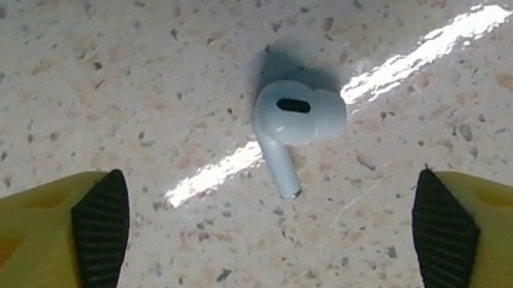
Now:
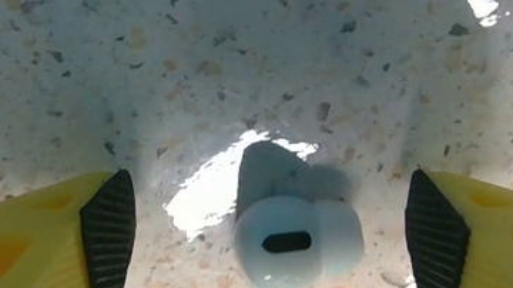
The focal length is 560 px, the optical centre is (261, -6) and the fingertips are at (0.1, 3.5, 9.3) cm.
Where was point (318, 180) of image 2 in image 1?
[319, 74]
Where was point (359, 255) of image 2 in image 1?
[342, 131]
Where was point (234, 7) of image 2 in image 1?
out of view
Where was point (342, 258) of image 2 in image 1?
[330, 127]
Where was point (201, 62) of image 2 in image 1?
out of view
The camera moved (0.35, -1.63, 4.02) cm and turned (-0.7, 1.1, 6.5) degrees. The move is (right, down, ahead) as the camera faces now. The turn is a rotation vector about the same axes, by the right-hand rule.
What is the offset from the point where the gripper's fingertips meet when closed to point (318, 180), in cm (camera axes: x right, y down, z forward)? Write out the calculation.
Match in image 1: (319, 74)
Lens distortion: small
Corrected for the turn = (319, 74) rotated by (0.7, -1.1, -6.5) degrees = (316, 60)
Parallax in y = 60 - 180 = -120 px
Pixels from centre = 60 - (-6) = 66 px
Depth = (focal length * move down - pixels from centre * move ahead) / parallax = (560 * (-1.63) - 66 * 4.02) / (-120) = (-912.8 - 265.32) / (-120) = -1178.12 / (-120) = 9.8 cm
Right of the camera = (x - centre x) * depth / focal length = (318 - 261) * 9.8 / 560 = 1.0 cm
Down from the camera = (y - centre y) * depth / focal length = (180 - (-6)) * 9.8 / 560 = 3.3 cm
From the fingertips = (right, down, depth) - fingertips = (1.0, 3.3, 9.8) - (0.1, 3.5, 9.3) = (0.9, -0.2, 0.5) cm
Between the fingers? maybe
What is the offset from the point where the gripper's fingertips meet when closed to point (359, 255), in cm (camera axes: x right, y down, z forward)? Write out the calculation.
Match in image 1: (342, 131)
Lens distortion: small
Corrected for the turn = (342, 131) rotated by (0.7, -1.1, -6.5) degrees = (345, 114)
Parallax in y = 114 - 255 = -141 px
Pixels from centre = 114 - (-6) = 120 px
Depth = (focal length * move down - pixels from centre * move ahead) / parallax = (560 * (-1.63) - 120 * 4.02) / (-141) = (-912.8 - 482.4) / (-141) = -1395.2 / (-141) = 9.9 cm
Right of the camera = (x - centre x) * depth / focal length = (359 - 261) * 9.9 / 560 = 1.7 cm
Down from the camera = (y - centre y) * depth / focal length = (255 - (-6)) * 9.9 / 560 = 4.6 cm
From the fingertips = (right, down, depth) - fingertips = (1.7, 4.6, 9.9) - (0.1, 3.5, 9.3) = (1.6, 1.1, 0.6) cm
Between the fingers? maybe
